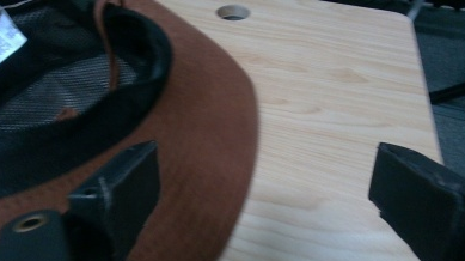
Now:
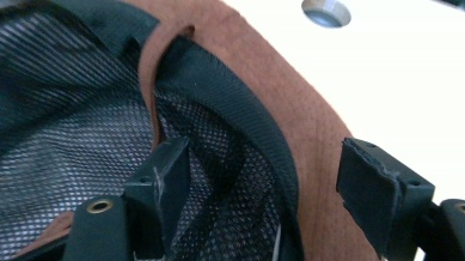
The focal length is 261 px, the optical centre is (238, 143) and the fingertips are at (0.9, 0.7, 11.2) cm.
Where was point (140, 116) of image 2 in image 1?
[106, 61]
